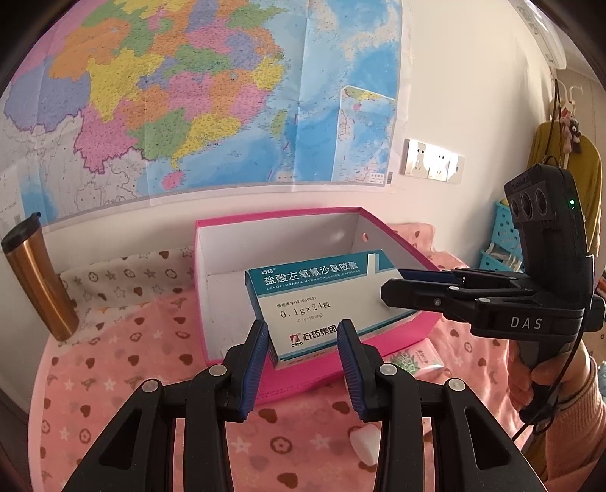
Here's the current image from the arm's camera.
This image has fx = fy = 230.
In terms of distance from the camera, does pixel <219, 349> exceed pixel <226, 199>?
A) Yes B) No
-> B
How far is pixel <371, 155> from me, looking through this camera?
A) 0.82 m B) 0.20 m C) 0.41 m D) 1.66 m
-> C
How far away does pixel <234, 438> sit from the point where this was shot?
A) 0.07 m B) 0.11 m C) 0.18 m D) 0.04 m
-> C
